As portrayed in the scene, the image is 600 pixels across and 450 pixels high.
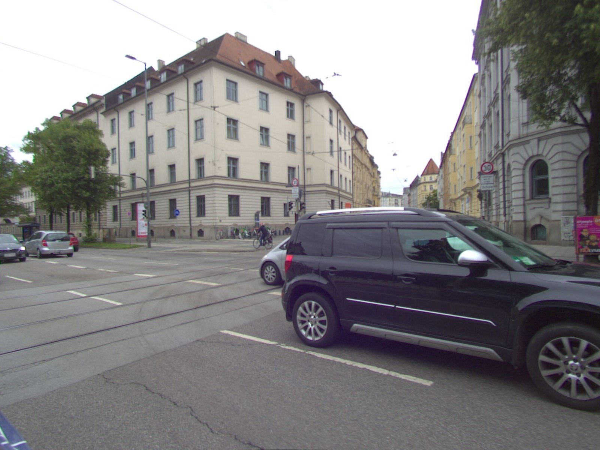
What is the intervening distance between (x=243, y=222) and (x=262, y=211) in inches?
138

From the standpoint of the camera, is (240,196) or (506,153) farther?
(240,196)

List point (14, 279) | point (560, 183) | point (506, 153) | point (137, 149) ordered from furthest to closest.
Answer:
point (137, 149) → point (506, 153) → point (560, 183) → point (14, 279)

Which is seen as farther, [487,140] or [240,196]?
[240,196]

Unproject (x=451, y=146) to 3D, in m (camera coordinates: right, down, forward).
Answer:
(29.21, -14.78, 73.45)

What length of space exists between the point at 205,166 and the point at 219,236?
24.5 feet

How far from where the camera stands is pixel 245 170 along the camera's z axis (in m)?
42.3

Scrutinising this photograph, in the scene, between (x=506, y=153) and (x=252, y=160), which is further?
(x=252, y=160)

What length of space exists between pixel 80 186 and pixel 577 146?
130 ft

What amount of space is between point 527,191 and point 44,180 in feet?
130

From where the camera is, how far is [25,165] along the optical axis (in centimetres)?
3778

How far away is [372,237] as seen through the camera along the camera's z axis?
16.9 feet

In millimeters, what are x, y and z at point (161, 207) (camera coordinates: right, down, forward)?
(-17008, -2097, 45277)

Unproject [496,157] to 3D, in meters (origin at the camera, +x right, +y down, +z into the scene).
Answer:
(14.05, -4.72, 27.37)

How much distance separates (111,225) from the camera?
54001 millimetres

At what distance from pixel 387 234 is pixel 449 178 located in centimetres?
8207

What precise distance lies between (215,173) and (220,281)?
29.5m

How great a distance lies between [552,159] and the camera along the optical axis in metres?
21.0

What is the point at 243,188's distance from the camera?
4196 cm

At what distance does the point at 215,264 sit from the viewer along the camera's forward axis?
17.2m

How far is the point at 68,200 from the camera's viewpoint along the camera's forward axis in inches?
1391

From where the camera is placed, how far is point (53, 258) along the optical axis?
65.3ft

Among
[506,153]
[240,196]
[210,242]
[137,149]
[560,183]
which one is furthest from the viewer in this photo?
[137,149]
